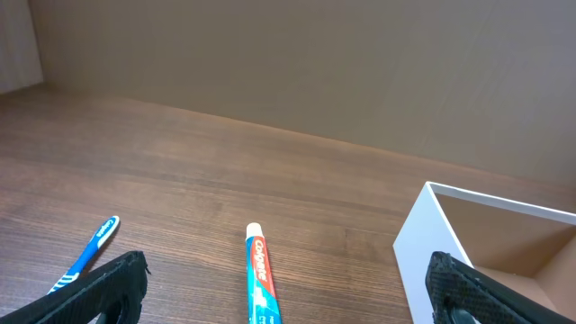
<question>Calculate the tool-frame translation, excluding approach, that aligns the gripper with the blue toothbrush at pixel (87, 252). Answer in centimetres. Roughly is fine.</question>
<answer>Left 19 centimetres / down 12 centimetres.</answer>
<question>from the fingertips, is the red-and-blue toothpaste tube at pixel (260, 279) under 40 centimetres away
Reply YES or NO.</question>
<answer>YES.</answer>
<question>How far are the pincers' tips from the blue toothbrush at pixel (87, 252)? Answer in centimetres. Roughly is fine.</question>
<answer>26 centimetres.</answer>
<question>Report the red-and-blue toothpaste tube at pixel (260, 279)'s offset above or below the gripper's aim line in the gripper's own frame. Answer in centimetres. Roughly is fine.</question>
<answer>Down 14 centimetres.</answer>
